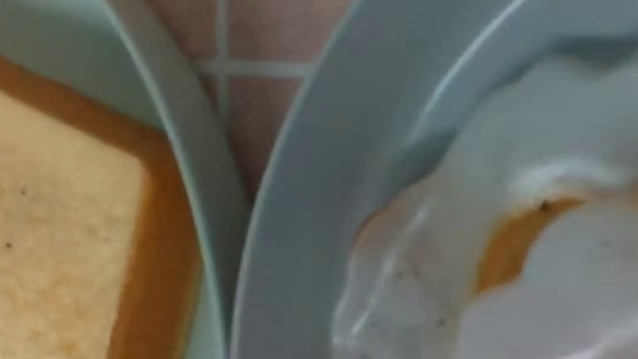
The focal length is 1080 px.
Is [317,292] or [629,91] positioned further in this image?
[317,292]

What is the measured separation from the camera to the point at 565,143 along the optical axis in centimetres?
14.2

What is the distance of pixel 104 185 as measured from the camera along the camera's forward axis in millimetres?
201

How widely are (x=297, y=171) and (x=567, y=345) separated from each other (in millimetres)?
55

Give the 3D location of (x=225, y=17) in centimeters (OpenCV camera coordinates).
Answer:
(-1.7, -3.0, 20.5)

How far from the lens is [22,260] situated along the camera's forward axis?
22.0 centimetres

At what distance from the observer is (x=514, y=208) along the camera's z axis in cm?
14.6

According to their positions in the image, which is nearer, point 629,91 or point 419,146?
point 629,91

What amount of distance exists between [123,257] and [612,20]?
9.9 centimetres

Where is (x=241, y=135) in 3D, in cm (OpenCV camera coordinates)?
(-1.4, -0.8, 20.5)

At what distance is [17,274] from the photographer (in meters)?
0.22

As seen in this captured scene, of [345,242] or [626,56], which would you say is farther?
[345,242]

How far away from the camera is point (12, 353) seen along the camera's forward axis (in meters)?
0.23

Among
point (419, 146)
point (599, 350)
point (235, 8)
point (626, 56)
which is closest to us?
point (599, 350)

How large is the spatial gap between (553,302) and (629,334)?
1.1cm

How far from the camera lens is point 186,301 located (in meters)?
0.21

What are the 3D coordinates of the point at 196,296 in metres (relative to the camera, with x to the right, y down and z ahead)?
(-0.023, 0.022, 0.210)

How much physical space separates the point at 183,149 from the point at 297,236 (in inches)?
1.02

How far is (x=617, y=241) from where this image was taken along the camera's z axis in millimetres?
127

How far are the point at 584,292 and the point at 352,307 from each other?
1.93 inches

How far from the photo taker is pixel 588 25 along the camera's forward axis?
5.86 inches

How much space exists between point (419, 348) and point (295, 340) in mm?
27

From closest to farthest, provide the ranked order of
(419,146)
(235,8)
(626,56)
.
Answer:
1. (626,56)
2. (419,146)
3. (235,8)
